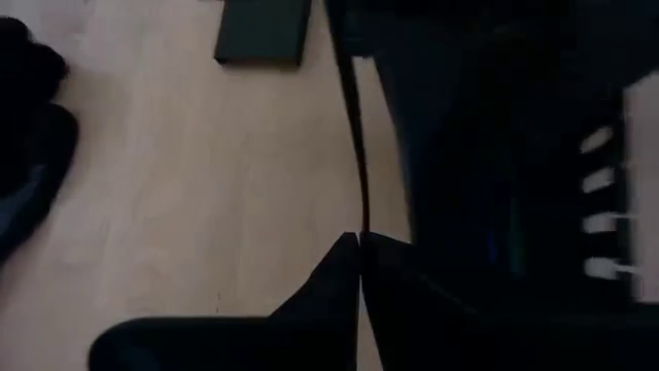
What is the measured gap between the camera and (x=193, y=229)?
18.6 cm

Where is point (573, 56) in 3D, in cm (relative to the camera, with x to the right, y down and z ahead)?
(4.7, -2.6, 6.5)

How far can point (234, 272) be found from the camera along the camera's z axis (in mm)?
177

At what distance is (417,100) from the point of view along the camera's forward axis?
0.07 metres

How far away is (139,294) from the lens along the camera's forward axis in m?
0.19

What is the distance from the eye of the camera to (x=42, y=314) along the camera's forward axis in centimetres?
19.9

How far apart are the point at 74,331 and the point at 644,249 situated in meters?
0.29

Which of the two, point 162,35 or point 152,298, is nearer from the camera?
point 152,298

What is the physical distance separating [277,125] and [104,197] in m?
0.12

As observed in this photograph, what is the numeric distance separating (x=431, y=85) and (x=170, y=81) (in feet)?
0.61

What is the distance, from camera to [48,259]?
0.671 feet

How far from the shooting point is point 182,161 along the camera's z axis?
19.4 cm

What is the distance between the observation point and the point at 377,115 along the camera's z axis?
171 mm

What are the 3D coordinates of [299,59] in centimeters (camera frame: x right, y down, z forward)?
(-1.8, -7.1, 18.4)

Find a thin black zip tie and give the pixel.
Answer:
[359, 153]

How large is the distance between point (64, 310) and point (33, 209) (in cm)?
6.5

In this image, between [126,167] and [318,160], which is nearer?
[318,160]
